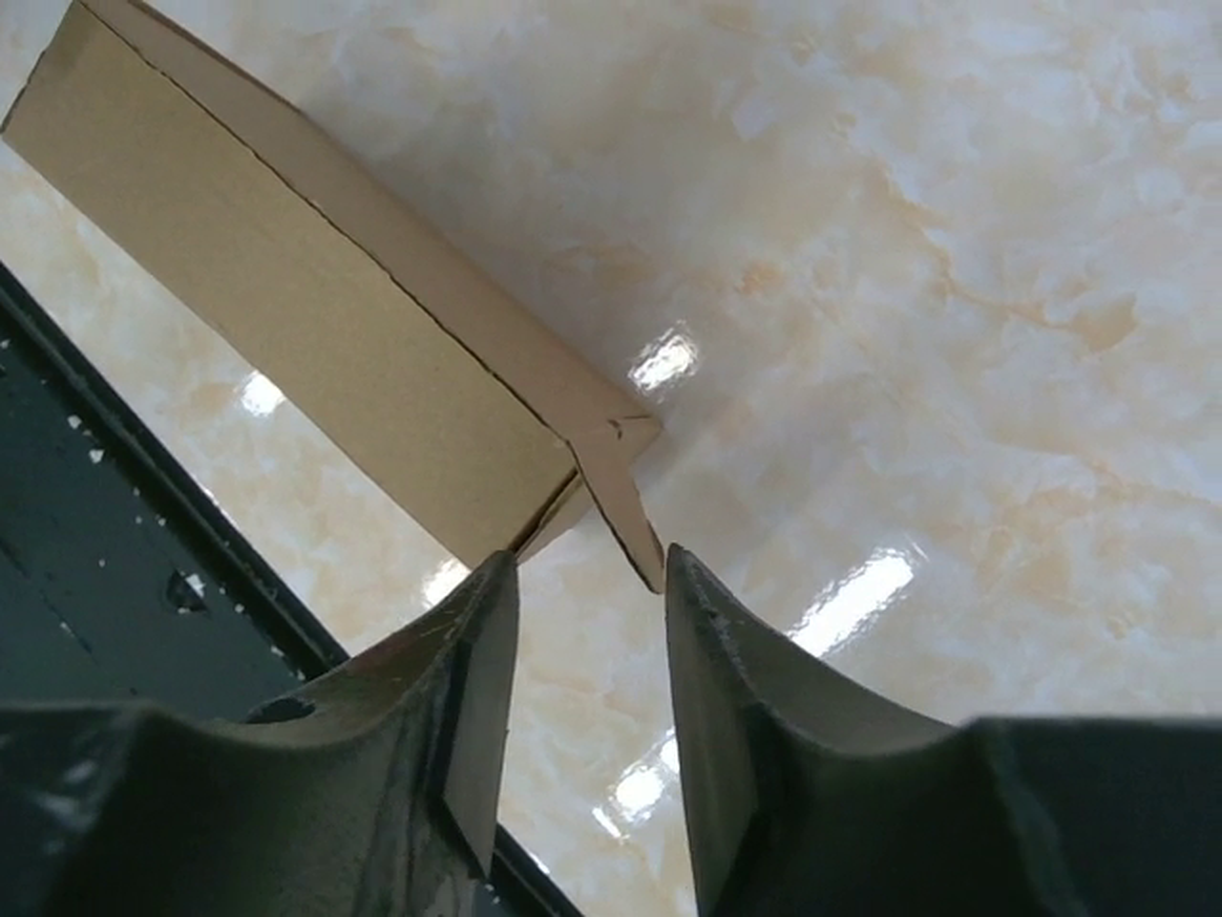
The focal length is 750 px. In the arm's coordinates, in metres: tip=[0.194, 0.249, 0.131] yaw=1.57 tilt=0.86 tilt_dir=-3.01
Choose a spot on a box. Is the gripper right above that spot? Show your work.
Box: pixel (485, 428)
Where the gripper would land: (647, 515)
Error right in the image: about -0.030 m
Error up in the image: about 0.028 m
Image right, in the arm's axes = (cos(yaw), sin(yaw)) = (cos(1.57), sin(1.57)) = (0.001, 1.000)
Image up, in the arm's axes = (-sin(yaw), cos(yaw)) = (-1.000, 0.001)
Move = error right * image right + error up * image up = -0.030 * (0.001, 1.000) + 0.028 * (-1.000, 0.001) = (-0.028, -0.030) m
Goal = tip + move = (0.194, 0.249) + (-0.028, -0.030) = (0.166, 0.219) m
Length of the move = sqrt((-0.028)^2 + (-0.030)^2) = 0.041 m
Lined up (within 0.02 m)? 0.041 >= 0.02, so no
